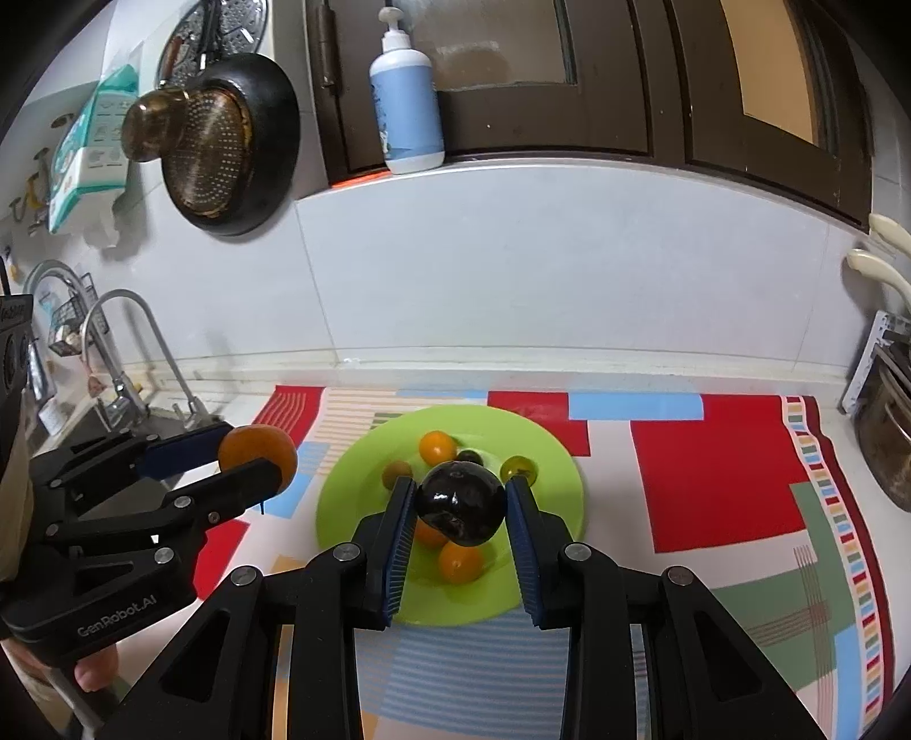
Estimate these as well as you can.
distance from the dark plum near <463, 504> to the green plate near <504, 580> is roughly 5.6 in
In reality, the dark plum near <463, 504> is 1.2 in wide.
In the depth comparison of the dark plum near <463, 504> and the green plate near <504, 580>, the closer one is the dark plum.
